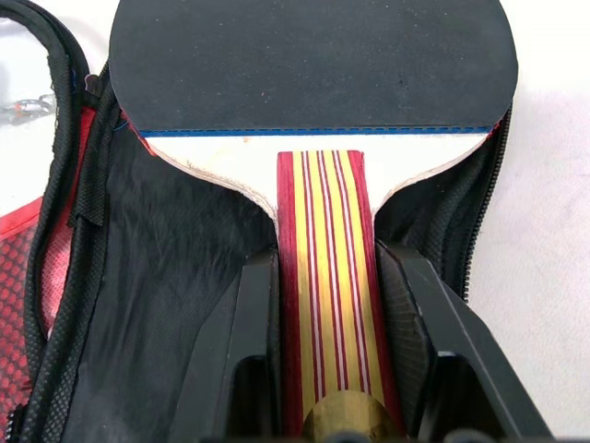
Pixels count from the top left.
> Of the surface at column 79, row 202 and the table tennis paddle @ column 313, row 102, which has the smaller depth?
the table tennis paddle @ column 313, row 102
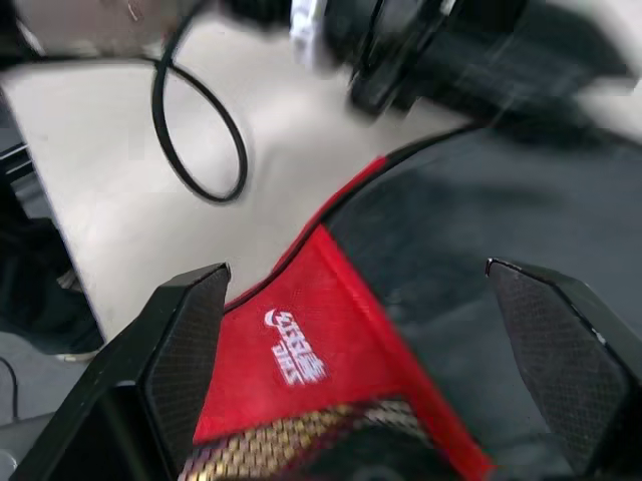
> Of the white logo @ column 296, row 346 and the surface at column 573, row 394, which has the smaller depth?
the surface at column 573, row 394
